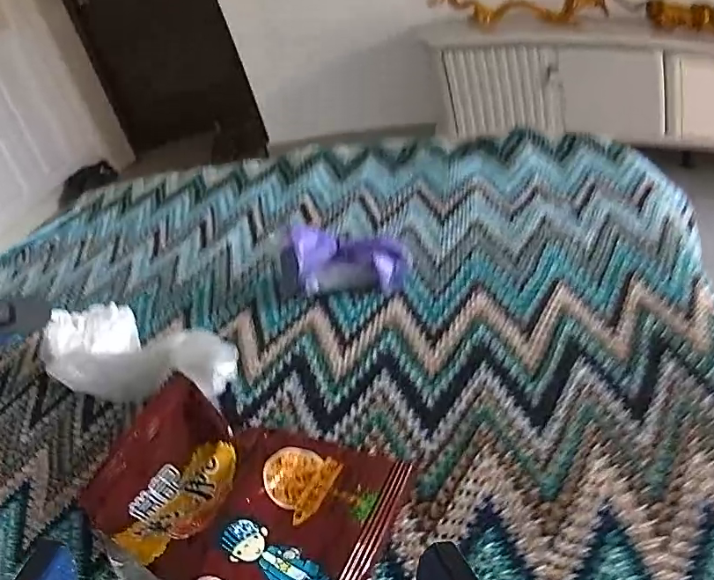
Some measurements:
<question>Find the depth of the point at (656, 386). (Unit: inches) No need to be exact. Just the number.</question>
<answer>8</answer>
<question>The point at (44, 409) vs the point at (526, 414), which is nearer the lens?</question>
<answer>point at (526, 414)</answer>
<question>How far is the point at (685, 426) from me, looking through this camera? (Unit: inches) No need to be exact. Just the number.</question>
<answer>7</answer>
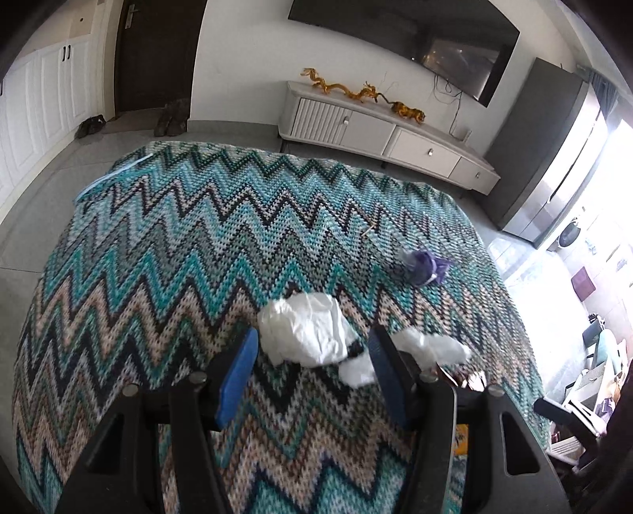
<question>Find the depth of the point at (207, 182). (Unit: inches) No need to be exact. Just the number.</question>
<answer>10</answer>
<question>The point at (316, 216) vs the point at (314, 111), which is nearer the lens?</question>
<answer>point at (316, 216)</answer>
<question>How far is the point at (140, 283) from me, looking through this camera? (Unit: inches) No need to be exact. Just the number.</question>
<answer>6</answer>
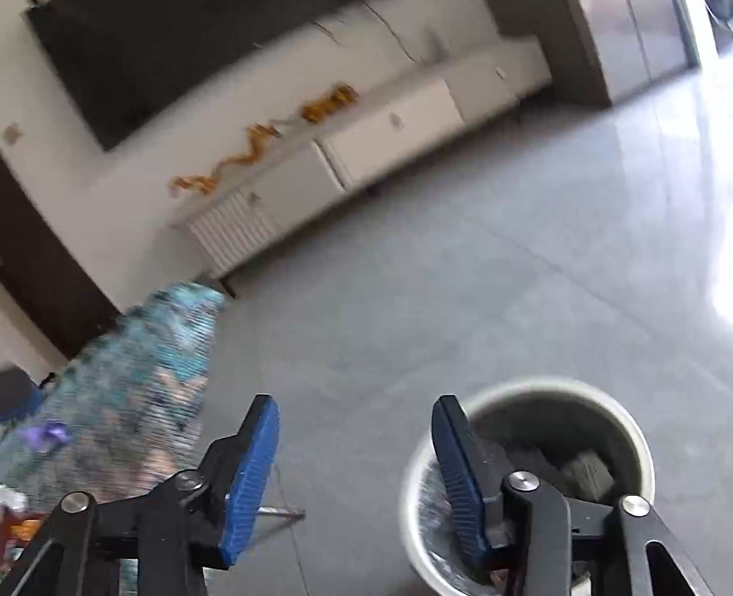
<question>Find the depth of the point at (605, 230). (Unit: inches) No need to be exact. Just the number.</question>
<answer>35</answer>
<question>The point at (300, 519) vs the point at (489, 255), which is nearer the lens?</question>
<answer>point at (300, 519)</answer>
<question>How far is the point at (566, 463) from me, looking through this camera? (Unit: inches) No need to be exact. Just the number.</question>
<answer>15</answer>
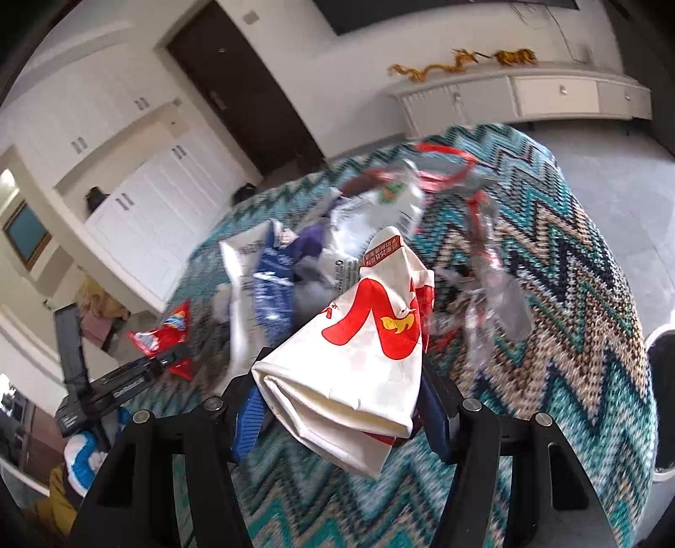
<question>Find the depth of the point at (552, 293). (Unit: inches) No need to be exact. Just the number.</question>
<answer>5</answer>
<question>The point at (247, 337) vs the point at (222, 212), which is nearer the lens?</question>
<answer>point at (247, 337)</answer>
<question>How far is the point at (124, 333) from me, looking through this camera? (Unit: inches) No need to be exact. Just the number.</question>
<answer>82</answer>
